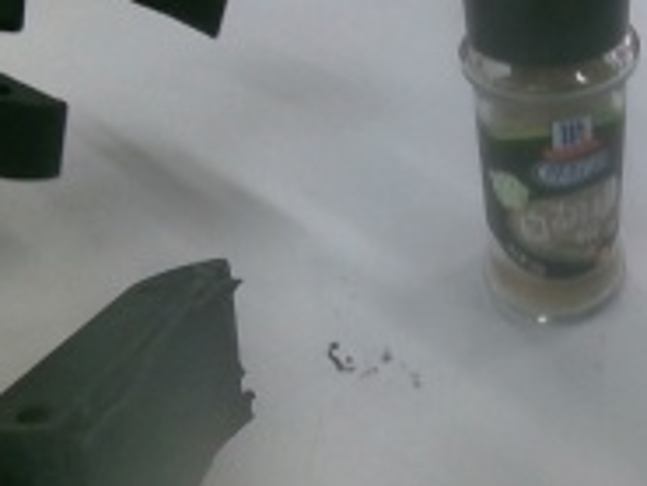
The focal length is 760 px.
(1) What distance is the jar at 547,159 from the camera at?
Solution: 17.3 cm
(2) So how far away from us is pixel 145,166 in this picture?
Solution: 30.8 cm
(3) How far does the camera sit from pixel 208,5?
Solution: 24.5 cm
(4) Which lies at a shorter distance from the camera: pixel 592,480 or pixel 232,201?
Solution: pixel 592,480
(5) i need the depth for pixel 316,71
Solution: 33.8 cm
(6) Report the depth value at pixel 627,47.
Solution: 16.2 cm
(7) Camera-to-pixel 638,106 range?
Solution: 27.5 cm
